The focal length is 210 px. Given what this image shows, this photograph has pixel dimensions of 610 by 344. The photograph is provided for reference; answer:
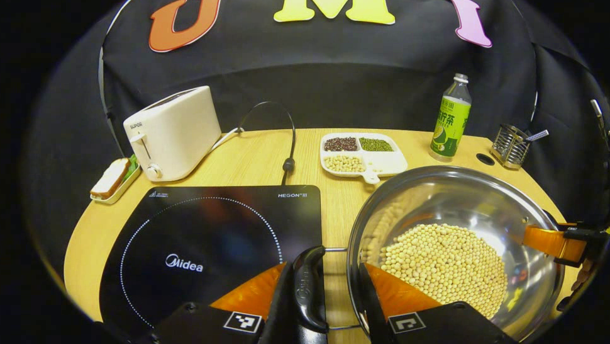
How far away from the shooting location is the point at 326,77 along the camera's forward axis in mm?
503

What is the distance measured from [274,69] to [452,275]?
0.618 meters

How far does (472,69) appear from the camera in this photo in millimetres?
385

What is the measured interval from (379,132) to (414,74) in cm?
25.8

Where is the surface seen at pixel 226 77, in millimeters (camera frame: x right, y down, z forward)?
(-239, -311, 498)

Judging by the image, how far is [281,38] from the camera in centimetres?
44.6

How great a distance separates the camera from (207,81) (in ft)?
1.635

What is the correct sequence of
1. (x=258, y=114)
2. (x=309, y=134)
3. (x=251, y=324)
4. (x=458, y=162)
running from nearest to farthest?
(x=251, y=324), (x=458, y=162), (x=309, y=134), (x=258, y=114)

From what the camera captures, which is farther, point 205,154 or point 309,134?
point 309,134

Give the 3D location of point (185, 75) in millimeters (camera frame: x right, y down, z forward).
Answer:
(-383, -339, 476)

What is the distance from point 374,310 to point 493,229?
23.5 cm

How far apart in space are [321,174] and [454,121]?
26.6cm

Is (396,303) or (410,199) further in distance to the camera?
(410,199)

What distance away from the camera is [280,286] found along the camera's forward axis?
0.105 metres

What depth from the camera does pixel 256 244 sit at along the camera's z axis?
0.572 ft

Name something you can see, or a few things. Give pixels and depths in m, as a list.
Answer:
- black induction cooktop [207,241]: 0.174 m

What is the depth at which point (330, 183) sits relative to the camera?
0.301 m

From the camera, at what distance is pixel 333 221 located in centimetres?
23.7
